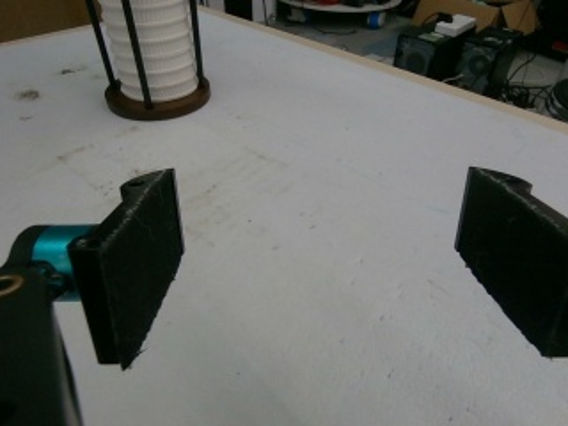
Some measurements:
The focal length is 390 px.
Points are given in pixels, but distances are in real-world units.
* **range the spot at pixel (416, 394) to the spot at pixel (526, 364):** 6.3 centimetres
* **the spot at pixel (196, 23) depth beyond the spot at pixel (526, 364):** 17.5 centimetres
* **measured distance the spot at pixel (68, 236) to the spot at pixel (224, 247):** 17.3 centimetres
